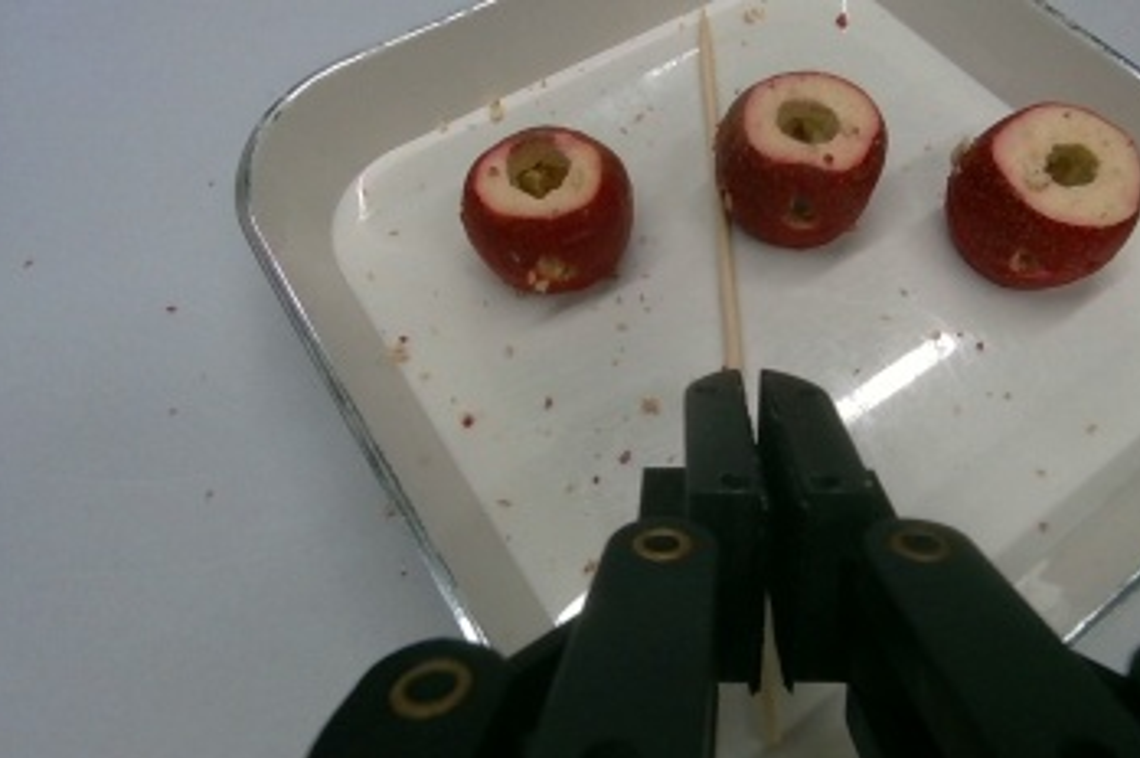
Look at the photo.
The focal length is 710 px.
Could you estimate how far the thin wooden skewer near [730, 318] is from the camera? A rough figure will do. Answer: ~0.13 meters
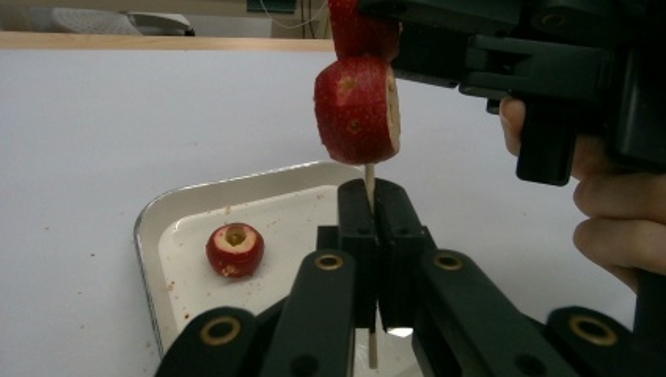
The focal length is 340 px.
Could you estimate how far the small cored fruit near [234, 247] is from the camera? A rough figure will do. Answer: ~0.17 meters
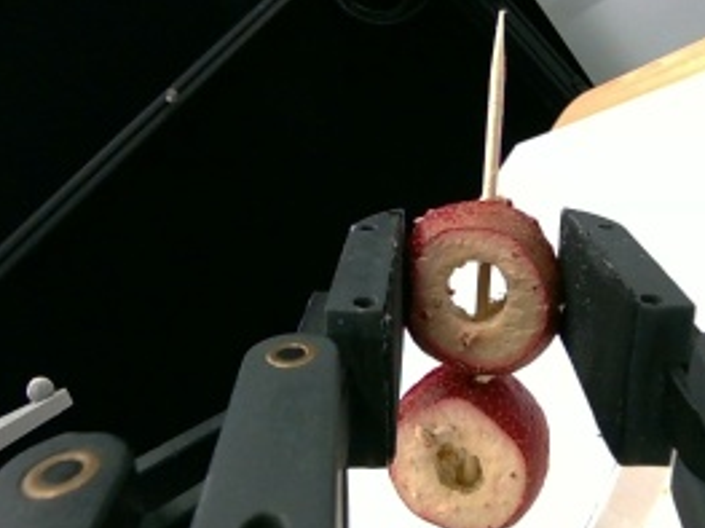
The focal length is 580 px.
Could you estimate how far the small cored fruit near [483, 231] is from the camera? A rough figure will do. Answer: ~0.09 meters
